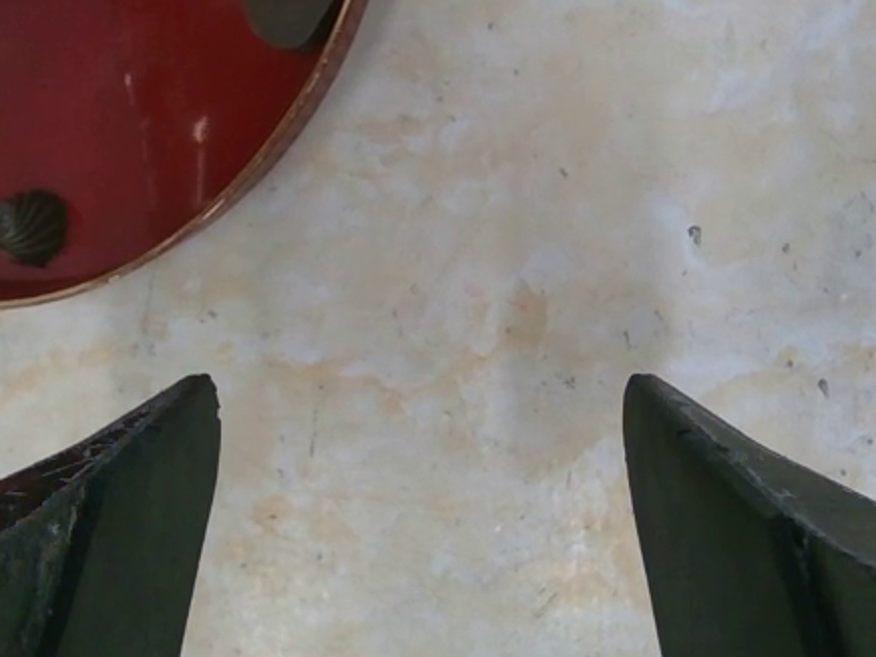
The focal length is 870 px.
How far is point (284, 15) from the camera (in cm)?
27.9
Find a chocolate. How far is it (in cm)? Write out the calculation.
Location: (27, 217)
Endpoints: (27, 191), (27, 264)
Span in the image = 264 - 191 = 73 px
Actual span: about 2.7 cm
Depth = focal length * actual span / span in the image = 870 * 2.7 / 73 = 32.2 cm
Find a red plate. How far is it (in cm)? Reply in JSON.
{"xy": [69, 75], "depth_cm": 32.7}
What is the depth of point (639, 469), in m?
0.139
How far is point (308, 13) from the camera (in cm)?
27.7
